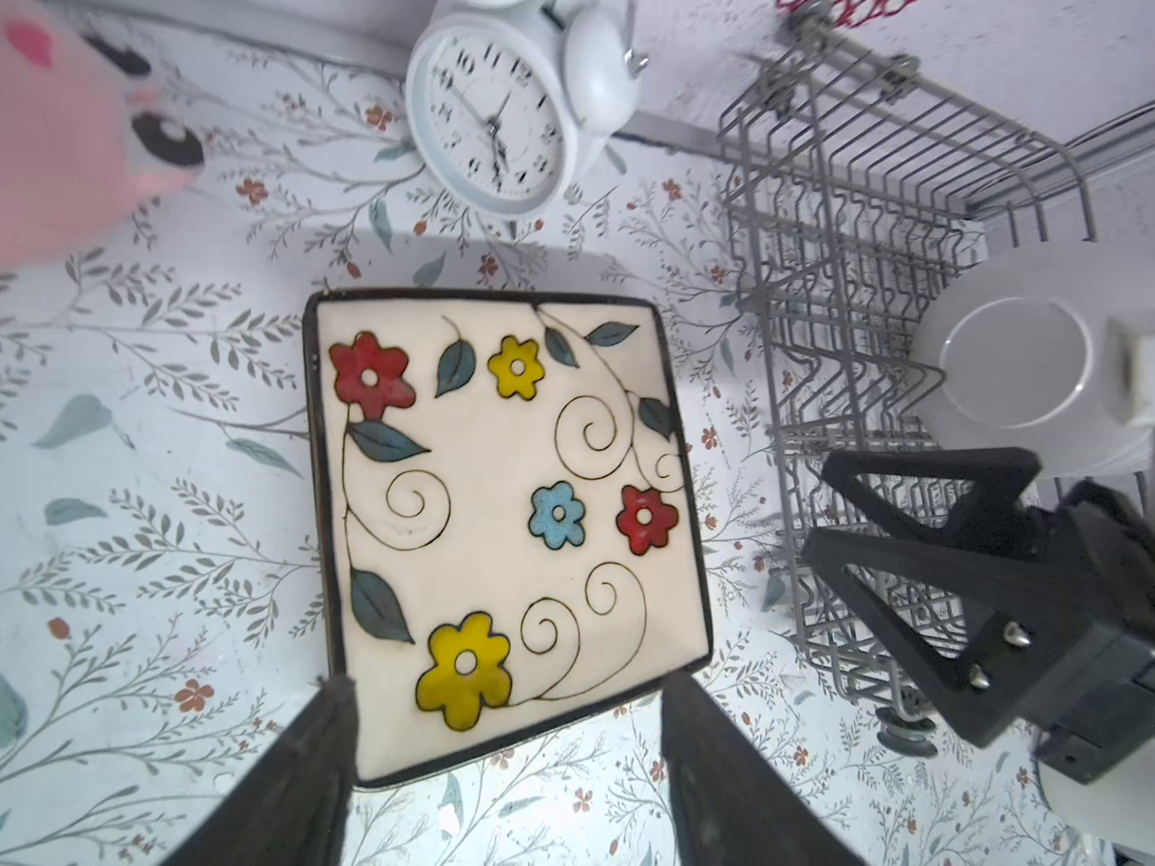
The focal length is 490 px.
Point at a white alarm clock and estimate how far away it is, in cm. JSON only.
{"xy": [524, 59], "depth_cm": 22.8}
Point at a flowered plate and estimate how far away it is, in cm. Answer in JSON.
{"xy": [515, 556], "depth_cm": 26.1}
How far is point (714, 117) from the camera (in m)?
0.44
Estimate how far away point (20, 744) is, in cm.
21.0
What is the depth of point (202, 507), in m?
0.25
